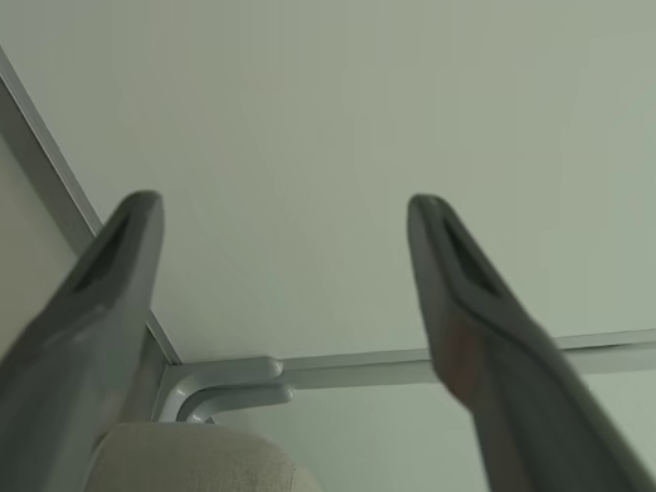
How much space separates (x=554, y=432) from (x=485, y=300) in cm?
2.0

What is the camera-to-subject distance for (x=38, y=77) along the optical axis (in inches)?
24.85

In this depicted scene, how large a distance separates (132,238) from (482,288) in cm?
5.1

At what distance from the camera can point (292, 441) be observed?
1.104 meters

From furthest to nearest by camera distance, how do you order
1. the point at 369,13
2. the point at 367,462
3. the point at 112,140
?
the point at 367,462
the point at 112,140
the point at 369,13

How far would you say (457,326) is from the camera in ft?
0.280

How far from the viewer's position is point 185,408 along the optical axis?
39.29 inches

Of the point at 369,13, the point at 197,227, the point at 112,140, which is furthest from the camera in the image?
the point at 197,227

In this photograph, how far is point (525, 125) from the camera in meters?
0.654

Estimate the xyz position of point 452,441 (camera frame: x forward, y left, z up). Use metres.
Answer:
(1.071, -0.204, -0.319)

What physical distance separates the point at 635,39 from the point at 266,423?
803 mm

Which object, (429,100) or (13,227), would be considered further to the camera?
(13,227)

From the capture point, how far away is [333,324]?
89.1cm

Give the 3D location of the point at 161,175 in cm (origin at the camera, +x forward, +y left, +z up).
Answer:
(71.8, 19.9, 8.5)

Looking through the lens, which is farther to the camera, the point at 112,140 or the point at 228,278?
the point at 228,278

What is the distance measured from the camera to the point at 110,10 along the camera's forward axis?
0.577m

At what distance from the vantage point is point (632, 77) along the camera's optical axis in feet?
1.992

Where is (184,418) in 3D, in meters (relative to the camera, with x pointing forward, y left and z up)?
(0.997, 0.230, -0.276)

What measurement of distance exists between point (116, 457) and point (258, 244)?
0.298 m

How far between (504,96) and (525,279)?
10.92 inches

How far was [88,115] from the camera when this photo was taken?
664 millimetres

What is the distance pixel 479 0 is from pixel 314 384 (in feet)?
2.098

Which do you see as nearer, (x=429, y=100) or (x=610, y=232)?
(x=429, y=100)
